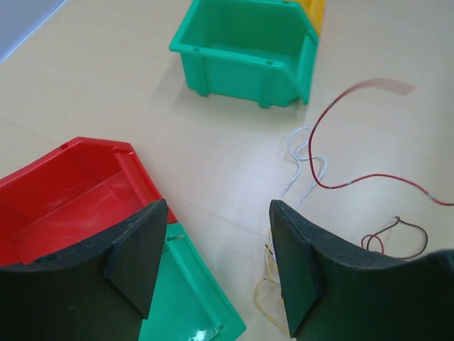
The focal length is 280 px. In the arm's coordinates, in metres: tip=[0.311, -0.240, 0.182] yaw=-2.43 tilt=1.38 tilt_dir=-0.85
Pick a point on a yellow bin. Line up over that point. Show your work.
Yellow bin: pixel (313, 10)
Spot straight below the gripper: (233, 263)
Gap right in the picture ~ 0.124 m
Gap up in the picture ~ 0.343 m
Picture right, in the arm's axes = (cos(yaw), sin(yaw)) = (cos(-2.43), sin(-2.43)) = (-0.757, -0.653)
Picture up, in the arm's axes = (-sin(yaw), cos(yaw)) = (0.653, -0.757)
Move = gap right * picture right + gap up * picture up = 0.124 * (-0.757, -0.653) + 0.343 * (0.653, -0.757) = (0.130, -0.341) m
Goal = tip + move = (0.311, -0.240) + (0.130, -0.341) = (0.441, -0.581) m
Length of the move = sqrt(0.130**2 + (-0.341)**2) = 0.365 m
Already lined up (within 0.02 m)? 0.365 >= 0.02, so no
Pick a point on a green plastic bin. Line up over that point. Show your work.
Green plastic bin: pixel (243, 58)
Spot straight below the gripper: (233, 263)
Gap right in the picture ~ 0.019 m
Gap up in the picture ~ 0.212 m
Picture right, in the arm's axes = (cos(yaw), sin(yaw)) = (cos(-2.43), sin(-2.43)) = (-0.757, -0.653)
Picture up, in the arm's axes = (-sin(yaw), cos(yaw)) = (0.653, -0.757)
Move = gap right * picture right + gap up * picture up = 0.019 * (-0.757, -0.653) + 0.212 * (0.653, -0.757) = (0.124, -0.173) m
Goal = tip + move = (0.311, -0.240) + (0.124, -0.173) = (0.435, -0.413) m
Length of the move = sqrt(0.124**2 + (-0.173)**2) = 0.213 m
Already lined up (within 0.02 m)? 0.213 >= 0.02, so no
